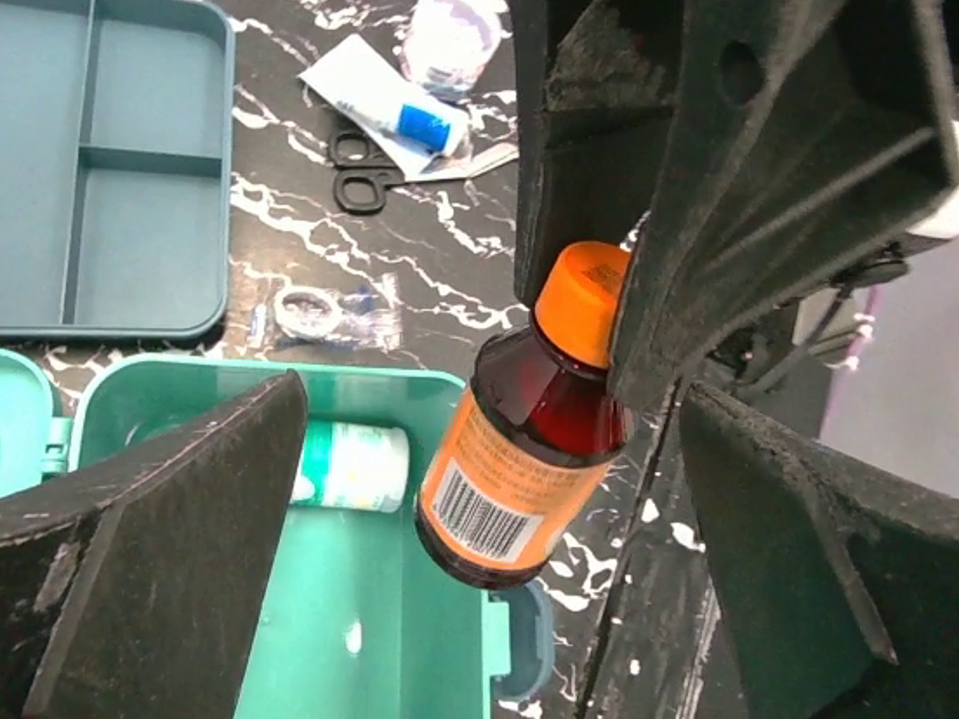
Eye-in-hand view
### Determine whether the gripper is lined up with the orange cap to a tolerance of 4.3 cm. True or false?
true

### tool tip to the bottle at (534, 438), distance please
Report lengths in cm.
Measured from the fingertips, the bottle at (534, 438) is 1.7 cm away.

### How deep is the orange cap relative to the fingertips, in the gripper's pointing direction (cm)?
Depth-wise, along the approach, the orange cap lies in front of the fingers by 1.4 cm.

